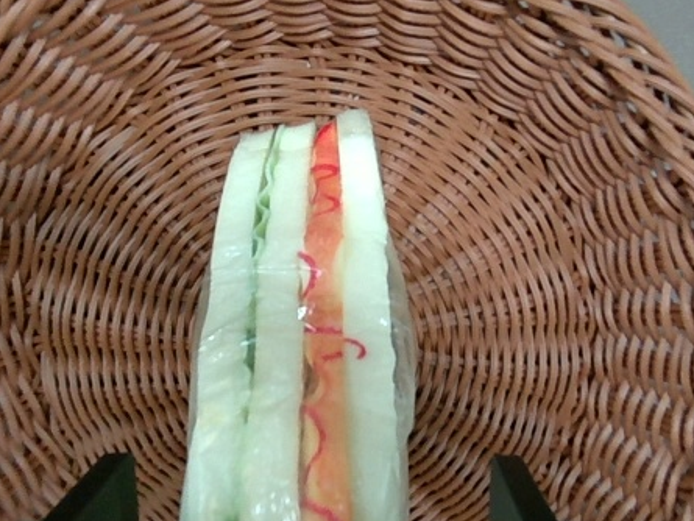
* **measured distance the basket located at (594, 281) to the sandwich located at (304, 403) (cm):** 13.6
* **measured distance the surface at (654, 403) to the surface at (384, 443) (cm):** 12.1
* **measured distance the surface at (584, 134) to the surface at (156, 253) (cm):** 15.8
* **measured distance the surface at (220, 492) to the surface at (17, 164) (cm):** 14.5
